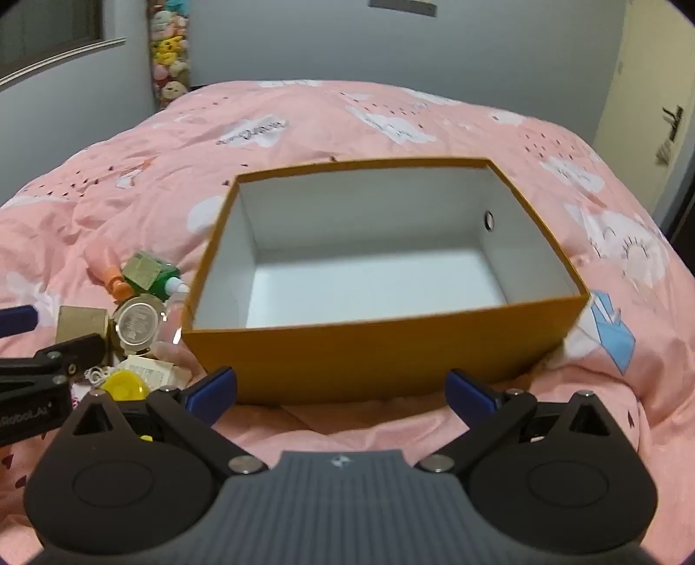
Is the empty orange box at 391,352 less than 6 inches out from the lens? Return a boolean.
False

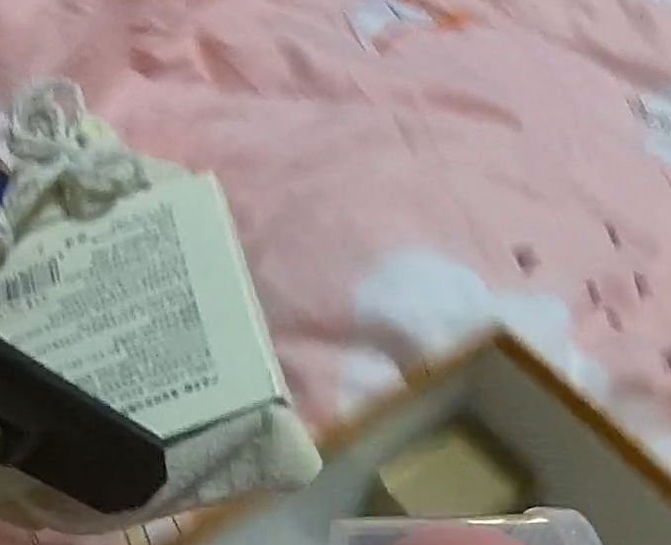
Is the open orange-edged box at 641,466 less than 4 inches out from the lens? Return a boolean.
False

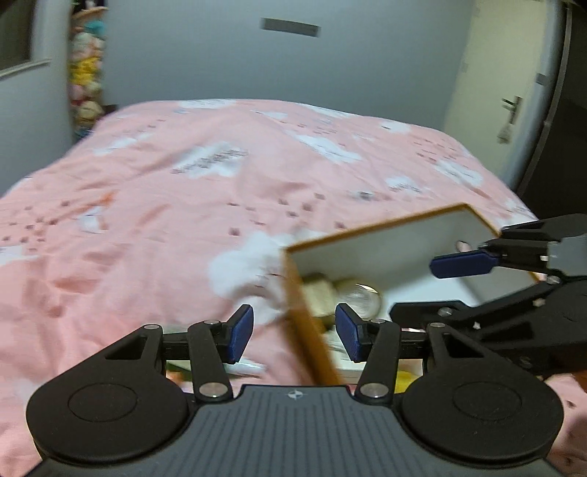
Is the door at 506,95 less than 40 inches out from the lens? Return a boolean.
False

